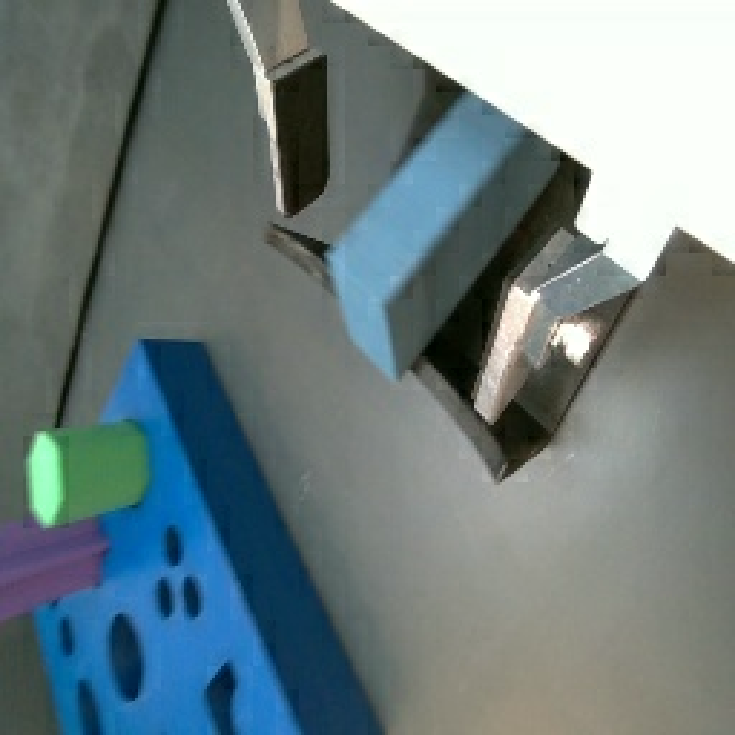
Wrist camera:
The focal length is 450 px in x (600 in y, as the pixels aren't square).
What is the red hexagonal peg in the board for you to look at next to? It's green, not red; it's next to a purple piece.
What's the z-distance of the green peg at (x=87, y=469) from the camera? A rough figure will do. The camera depth at the green peg at (x=87, y=469) is 25 centimeters.
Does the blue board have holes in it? Yes, the blue board has several holes in it.
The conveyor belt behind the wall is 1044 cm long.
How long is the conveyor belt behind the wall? 1044 cm
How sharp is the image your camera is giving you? The image is somewhat soft and low in resolution, with blurry fine detail.
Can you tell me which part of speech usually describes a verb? An adverb
